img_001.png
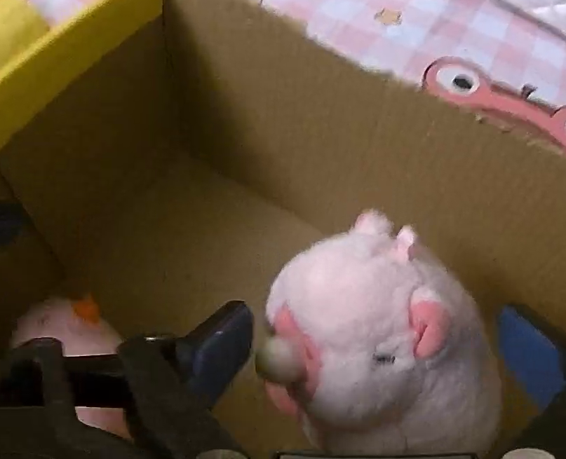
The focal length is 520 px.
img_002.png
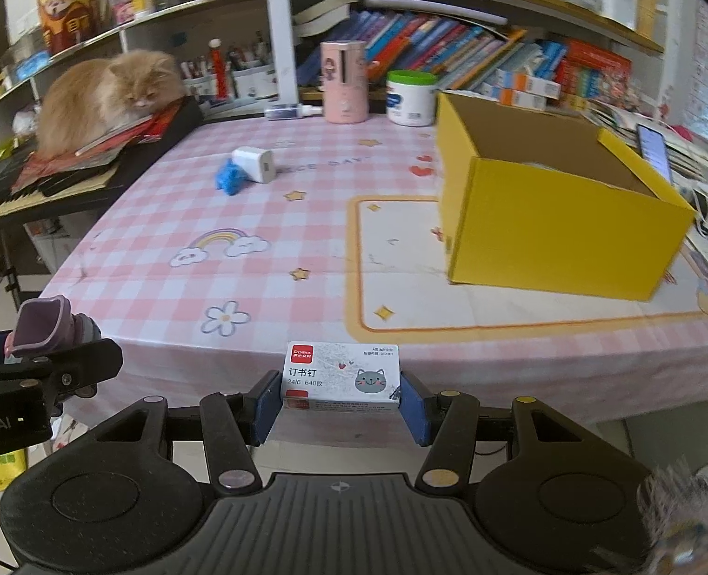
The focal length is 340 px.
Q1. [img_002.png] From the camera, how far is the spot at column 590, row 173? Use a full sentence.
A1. The estimated depth of the spot at column 590, row 173 from the camera is 0.389 m.

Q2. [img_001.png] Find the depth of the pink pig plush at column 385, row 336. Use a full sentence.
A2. The z-distance from the camera to the pink pig plush at column 385, row 336 is 0.118 m.

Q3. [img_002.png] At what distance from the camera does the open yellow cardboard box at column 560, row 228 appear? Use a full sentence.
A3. The depth of the open yellow cardboard box at column 560, row 228 is 0.238 m.

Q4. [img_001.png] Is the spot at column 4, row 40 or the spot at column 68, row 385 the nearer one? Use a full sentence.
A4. Measured from the camera, the closer of the spot at column 4, row 40 and the spot at column 68, row 385 is the spot at column 68, row 385.

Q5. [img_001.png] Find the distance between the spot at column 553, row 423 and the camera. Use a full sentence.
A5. Along the camera's viewing axis, the spot at column 553, row 423 is 0.063 m out.

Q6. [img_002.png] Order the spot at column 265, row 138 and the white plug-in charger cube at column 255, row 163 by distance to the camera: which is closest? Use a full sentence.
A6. Looking at the spot at column 265, row 138 and the white plug-in charger cube at column 255, row 163, the camera sits closer to the white plug-in charger cube at column 255, row 163.

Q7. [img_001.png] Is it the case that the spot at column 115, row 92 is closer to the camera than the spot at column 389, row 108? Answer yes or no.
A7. No.

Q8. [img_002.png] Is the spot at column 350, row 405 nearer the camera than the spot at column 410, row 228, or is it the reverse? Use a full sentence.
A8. Of the spot at column 350, row 405 and the spot at column 410, row 228, the shallower in depth is the spot at column 350, row 405.

